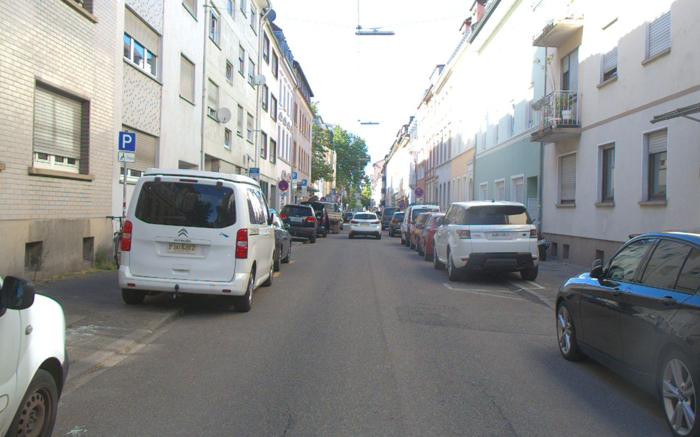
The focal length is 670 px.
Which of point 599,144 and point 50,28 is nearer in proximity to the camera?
point 50,28

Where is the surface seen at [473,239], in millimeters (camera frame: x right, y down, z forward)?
(2643, 441, 14325)

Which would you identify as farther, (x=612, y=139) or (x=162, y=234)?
(x=612, y=139)

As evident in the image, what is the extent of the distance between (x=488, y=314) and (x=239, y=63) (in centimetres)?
2438

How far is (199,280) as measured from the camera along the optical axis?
9568 millimetres

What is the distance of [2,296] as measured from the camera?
3457mm

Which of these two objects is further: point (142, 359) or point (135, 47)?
point (135, 47)

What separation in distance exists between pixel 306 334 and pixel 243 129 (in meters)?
26.1

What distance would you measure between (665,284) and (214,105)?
2376cm

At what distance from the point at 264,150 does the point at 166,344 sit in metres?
34.3

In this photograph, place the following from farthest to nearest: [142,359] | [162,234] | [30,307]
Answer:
1. [162,234]
2. [142,359]
3. [30,307]

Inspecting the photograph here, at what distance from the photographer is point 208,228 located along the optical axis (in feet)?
31.4

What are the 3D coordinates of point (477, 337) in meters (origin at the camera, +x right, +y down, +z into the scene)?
(1.56, 1.39, 8.24)

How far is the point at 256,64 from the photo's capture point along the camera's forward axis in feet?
122

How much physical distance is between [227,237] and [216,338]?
1849mm

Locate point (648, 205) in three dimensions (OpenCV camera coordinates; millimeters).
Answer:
(6446, -265, 14355)

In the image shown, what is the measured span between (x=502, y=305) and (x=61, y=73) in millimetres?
8859

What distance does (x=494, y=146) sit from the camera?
101 feet

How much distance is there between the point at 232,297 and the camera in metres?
9.99

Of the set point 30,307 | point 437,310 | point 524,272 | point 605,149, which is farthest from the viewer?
point 605,149

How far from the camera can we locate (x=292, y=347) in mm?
7497

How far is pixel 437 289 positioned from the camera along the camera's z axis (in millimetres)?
13105

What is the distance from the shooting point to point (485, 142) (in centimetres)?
3413
